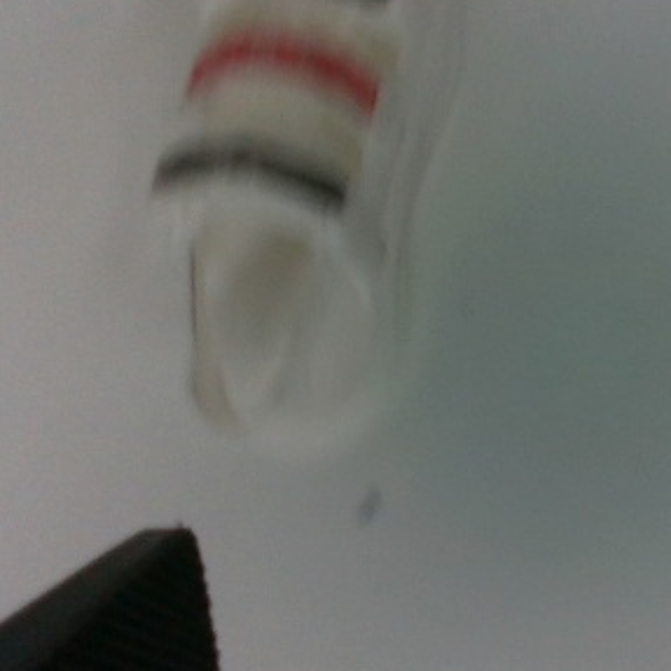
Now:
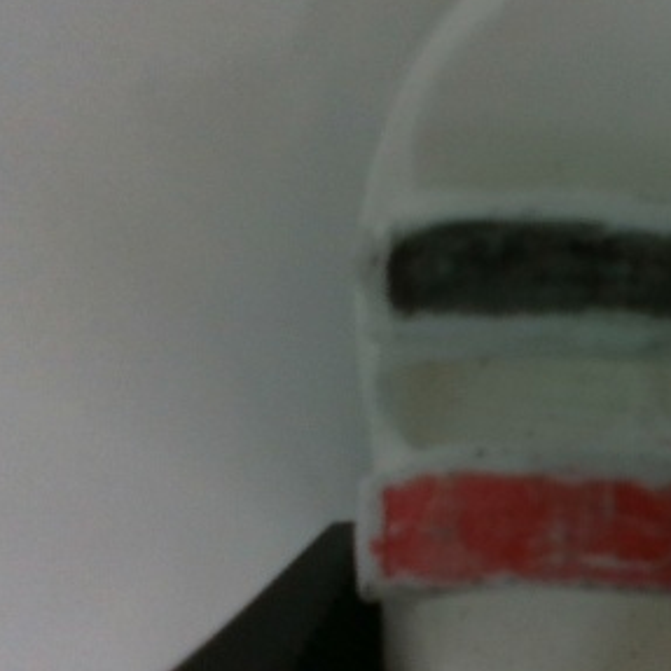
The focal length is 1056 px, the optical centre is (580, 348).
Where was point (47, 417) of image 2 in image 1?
[70, 166]
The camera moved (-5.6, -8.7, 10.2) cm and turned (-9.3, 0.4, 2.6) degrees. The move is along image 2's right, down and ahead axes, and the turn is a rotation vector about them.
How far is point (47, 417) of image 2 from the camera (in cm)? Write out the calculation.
In image 1: (70, 166)
Lens distortion: small
With the camera's turn undone = (70, 166) rotated by (9.3, -0.4, -2.6) degrees = (28, 7)
Disparity in y = 7 - 417 = -410 px
Pixels from centre = 7 - 348 = -341 px
Depth = (focal length × move down - pixels from centre × move ahead) / disparity = (1056 × (-8.7) - (-341) × 10.2) / (-410) = (-9187.2 - (-3478.2)) / (-410) = -5709 / (-410) = 13.9 cm
